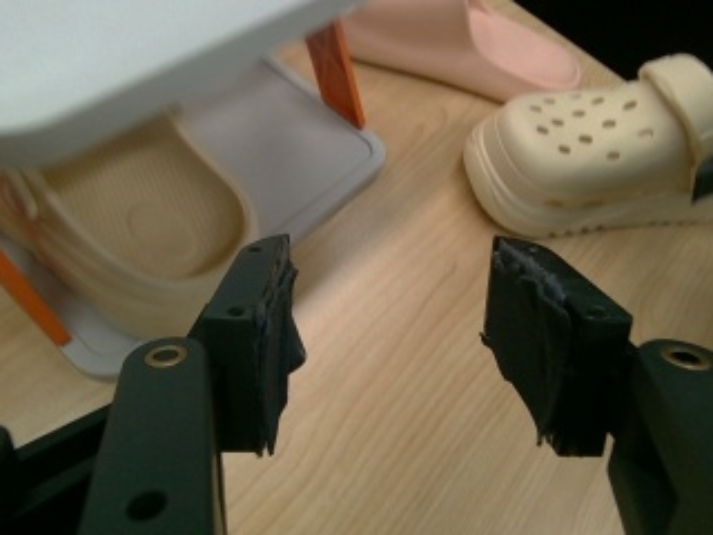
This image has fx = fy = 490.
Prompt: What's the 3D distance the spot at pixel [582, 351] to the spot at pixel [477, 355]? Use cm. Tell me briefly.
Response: From the spot at pixel [582, 351] to the spot at pixel [477, 355] it is 23.0 centimetres.

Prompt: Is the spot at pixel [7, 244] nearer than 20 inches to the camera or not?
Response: Yes

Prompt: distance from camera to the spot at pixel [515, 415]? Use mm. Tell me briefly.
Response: From the viewpoint of this photo, the spot at pixel [515, 415] is 284 millimetres away.

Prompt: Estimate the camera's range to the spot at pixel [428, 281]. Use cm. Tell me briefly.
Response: The distance between the lens and the spot at pixel [428, 281] is 31.6 centimetres.

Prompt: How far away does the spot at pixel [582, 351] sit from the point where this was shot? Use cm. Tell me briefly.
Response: The spot at pixel [582, 351] is at a depth of 7.5 centimetres.

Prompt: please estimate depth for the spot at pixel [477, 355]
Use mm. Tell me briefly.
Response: The estimated depth of the spot at pixel [477, 355] from the camera is 298 millimetres.

